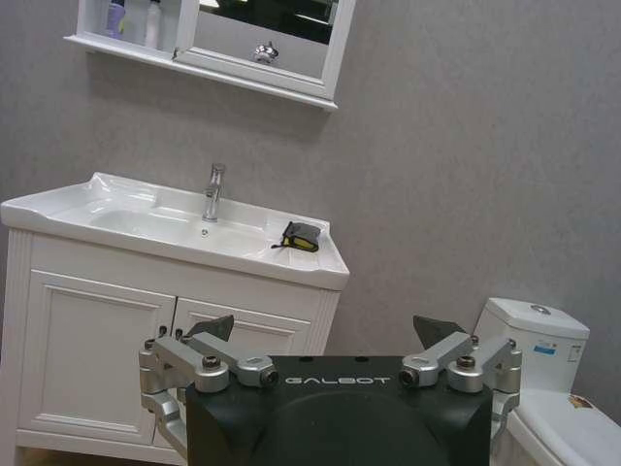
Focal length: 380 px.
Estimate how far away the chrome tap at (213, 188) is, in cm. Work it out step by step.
Real size ≈ 18.6 cm
Edges: (208, 220), (218, 163)
Size in the image = √((218 - 208)² + (220 - 163)²) = 58 px
Depth = focal length · real size / size in the image = 380 · 18.6 / 58 = 121.9 cm
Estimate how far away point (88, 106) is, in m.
1.173
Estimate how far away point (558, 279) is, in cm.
140.5
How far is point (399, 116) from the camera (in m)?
1.227
